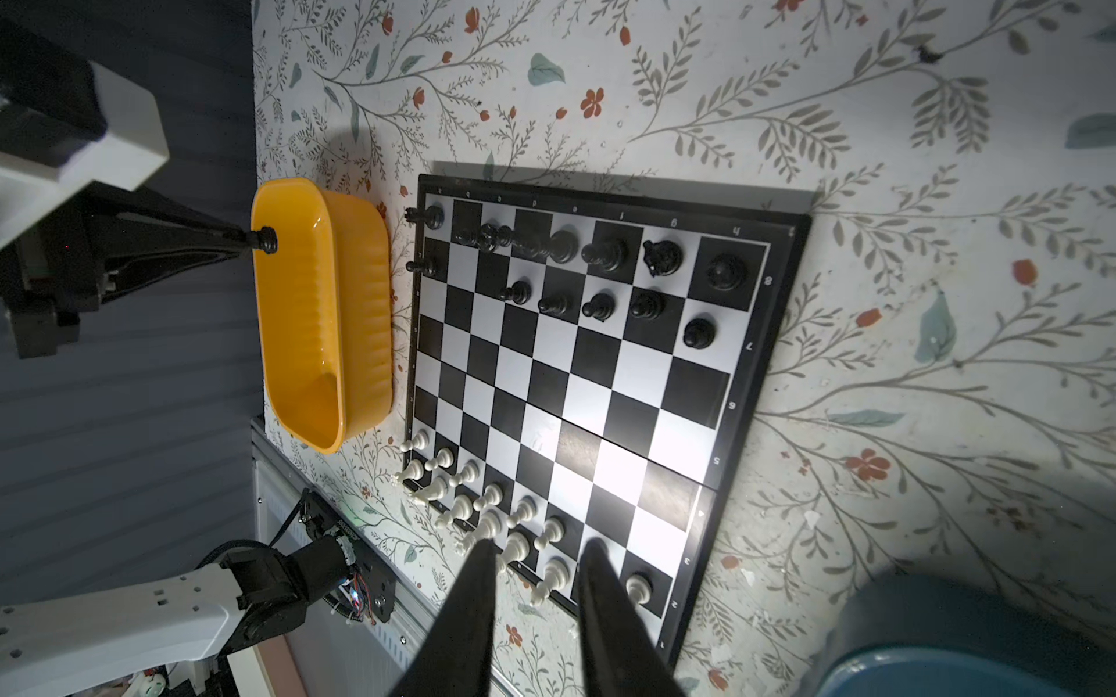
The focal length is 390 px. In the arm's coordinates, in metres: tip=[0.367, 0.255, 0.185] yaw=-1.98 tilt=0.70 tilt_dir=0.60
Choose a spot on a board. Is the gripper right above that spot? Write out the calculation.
Board: pixel (594, 415)
Where the gripper would land: (695, 406)
Offset right in the image ≈ -0.063 m
Offset up in the image ≈ -0.014 m
Image right, in the arm's axes = (cos(yaw), sin(yaw)) = (cos(-1.98), sin(-1.98)) = (-0.398, -0.917)
Image up, in the arm's axes = (-sin(yaw), cos(yaw)) = (0.917, -0.398)
Move = offset right × image right + offset up × image up = -0.063 × (-0.398, -0.917) + (-0.014) × (0.917, -0.398) = (0.012, 0.063) m
Target = tip + move = (0.367, 0.255) + (0.012, 0.063) = (0.379, 0.318) m
Distance to move = √(0.012² + 0.063²) = 0.064 m
Lined up (within 0.02 m)? 0.064 ≥ 0.02, so no
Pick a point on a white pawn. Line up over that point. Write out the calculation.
White pawn: pixel (555, 574)
Where the gripper would land: (695, 406)
Offset right in the image ≈ -0.092 m
Offset up in the image ≈ -0.132 m
Image right, in the arm's axes = (cos(yaw), sin(yaw)) = (cos(-1.98), sin(-1.98)) = (-0.398, -0.917)
Image up, in the arm's axes = (-sin(yaw), cos(yaw)) = (0.917, -0.398)
Move = offset right × image right + offset up × image up = -0.092 × (-0.398, -0.917) + (-0.132) × (0.917, -0.398) = (-0.084, 0.137) m
Target = tip + move = (0.367, 0.255) + (-0.084, 0.137) = (0.283, 0.392) m
Distance to move = √((-0.084)² + 0.137²) = 0.161 m
Already lined up (within 0.02 m)? 0.161 ≥ 0.02, so no
